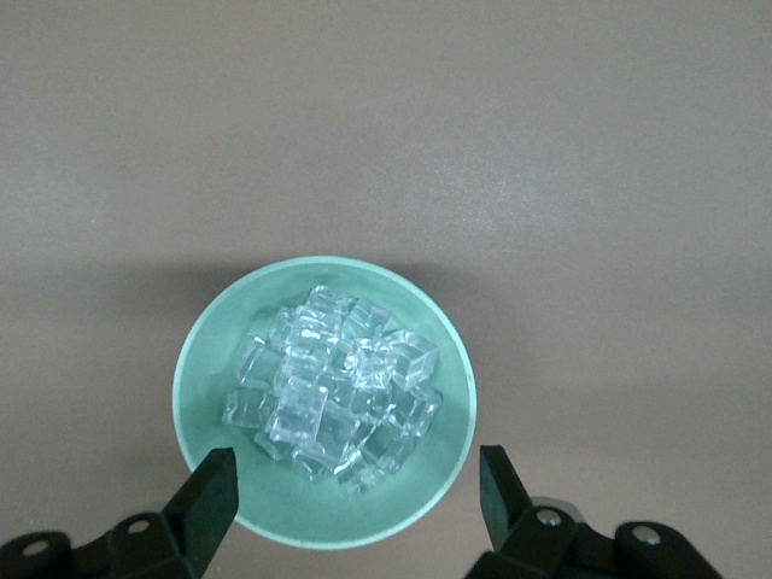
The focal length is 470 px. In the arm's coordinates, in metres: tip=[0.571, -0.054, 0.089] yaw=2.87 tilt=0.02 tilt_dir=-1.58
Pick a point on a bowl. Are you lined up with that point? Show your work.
Bowl: pixel (209, 350)
Going straight down, the gripper lands at: (366, 398)
Gap right in the picture ≈ -0.073 m
Gap up in the picture ≈ 0.027 m
Picture right, in the arm's axes = (cos(yaw), sin(yaw)) = (cos(2.87), sin(2.87)) = (-0.963, 0.268)
Picture up, in the arm's axes = (-sin(yaw), cos(yaw)) = (-0.268, -0.963)
Move = gap right × picture right + gap up × picture up = -0.073 × (-0.963, 0.268) + 0.027 × (-0.268, -0.963) = (0.063, -0.046) m
Goal = tip + move = (0.571, -0.054) + (0.063, -0.046) = (0.634, -0.100) m
Distance to move = √(0.063² + (-0.046)²) = 0.078 m
Lined up (within 0.02 m)? 0.078 ≥ 0.02, so no
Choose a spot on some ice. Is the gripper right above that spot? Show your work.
Ice: pixel (332, 390)
Going straight down, the gripper lands at: (366, 398)
Gap right in the picture ≈ -0.018 m
Gap up in the picture ≈ 0.003 m
Picture right, in the arm's axes = (cos(yaw), sin(yaw)) = (cos(2.87), sin(2.87)) = (-0.963, 0.268)
Picture up, in the arm's axes = (-sin(yaw), cos(yaw)) = (-0.268, -0.963)
Move = gap right × picture right + gap up × picture up = -0.018 × (-0.963, 0.268) + 0.003 × (-0.268, -0.963) = (0.017, -0.008) m
Goal = tip + move = (0.571, -0.054) + (0.017, -0.008) = (0.588, -0.062) m
Distance to move = √(0.017² + (-0.008)²) = 0.019 m
Lined up (within 0.02 m)? 0.019 < 0.02, so yes
